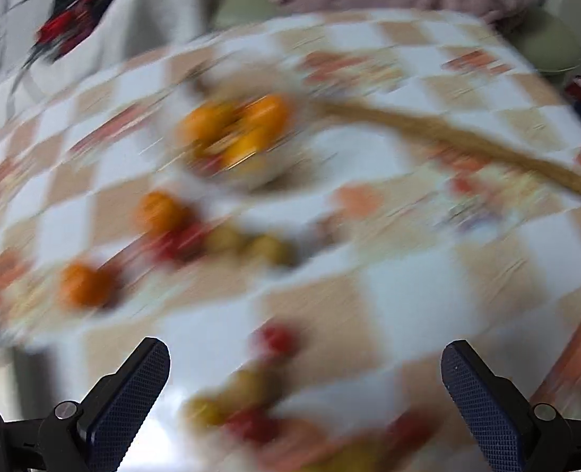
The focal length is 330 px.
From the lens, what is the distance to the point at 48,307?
20.5cm

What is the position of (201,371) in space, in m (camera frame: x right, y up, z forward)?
(-0.053, -0.080, 0.177)

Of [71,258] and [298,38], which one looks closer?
[71,258]

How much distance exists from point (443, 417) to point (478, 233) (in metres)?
0.128

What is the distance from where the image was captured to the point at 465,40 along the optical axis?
334mm

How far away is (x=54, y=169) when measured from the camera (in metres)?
0.281

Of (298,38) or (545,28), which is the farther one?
(545,28)

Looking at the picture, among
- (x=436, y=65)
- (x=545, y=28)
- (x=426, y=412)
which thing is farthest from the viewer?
(x=545, y=28)

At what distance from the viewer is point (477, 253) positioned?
0.197 m

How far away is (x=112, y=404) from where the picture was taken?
0.068 metres

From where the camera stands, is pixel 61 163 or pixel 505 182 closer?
pixel 505 182

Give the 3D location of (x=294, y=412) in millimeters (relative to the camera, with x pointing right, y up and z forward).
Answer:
(2, -97, 162)

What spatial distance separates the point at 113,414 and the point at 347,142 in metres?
0.241

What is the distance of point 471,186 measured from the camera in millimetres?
225

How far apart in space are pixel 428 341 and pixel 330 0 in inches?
22.87

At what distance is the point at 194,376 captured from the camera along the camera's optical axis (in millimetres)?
176

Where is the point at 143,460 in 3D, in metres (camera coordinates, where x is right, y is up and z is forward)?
(-0.091, -0.135, 0.149)

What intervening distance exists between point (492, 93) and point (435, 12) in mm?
204

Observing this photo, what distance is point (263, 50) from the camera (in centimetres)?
33.4

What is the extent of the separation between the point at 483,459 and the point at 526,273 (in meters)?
0.129

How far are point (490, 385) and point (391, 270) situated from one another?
129 millimetres

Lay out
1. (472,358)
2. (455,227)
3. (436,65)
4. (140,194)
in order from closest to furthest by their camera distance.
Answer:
(472,358)
(455,227)
(140,194)
(436,65)

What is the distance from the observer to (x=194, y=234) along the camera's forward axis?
204mm
